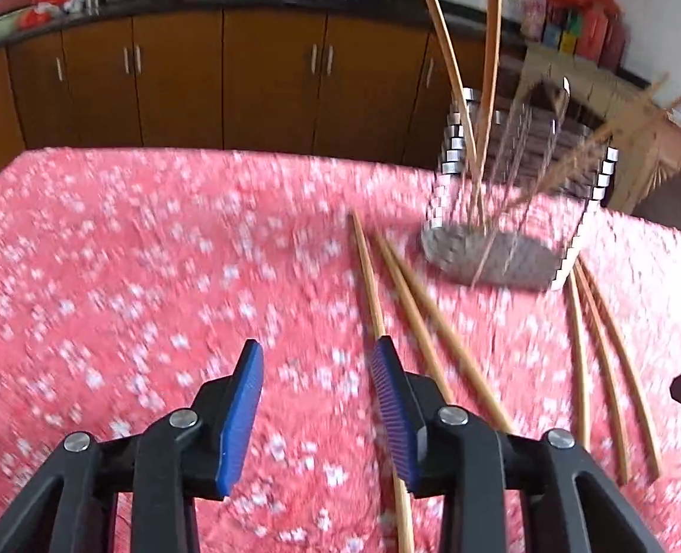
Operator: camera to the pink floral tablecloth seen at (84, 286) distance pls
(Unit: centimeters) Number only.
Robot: 21.1
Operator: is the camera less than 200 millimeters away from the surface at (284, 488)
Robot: Yes.
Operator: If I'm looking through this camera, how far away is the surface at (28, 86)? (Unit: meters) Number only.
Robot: 1.048
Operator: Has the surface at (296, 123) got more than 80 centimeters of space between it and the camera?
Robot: Yes.
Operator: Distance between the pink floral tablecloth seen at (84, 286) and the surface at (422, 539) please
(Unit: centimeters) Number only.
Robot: 25.9
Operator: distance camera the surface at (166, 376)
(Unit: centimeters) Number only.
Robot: 18.1
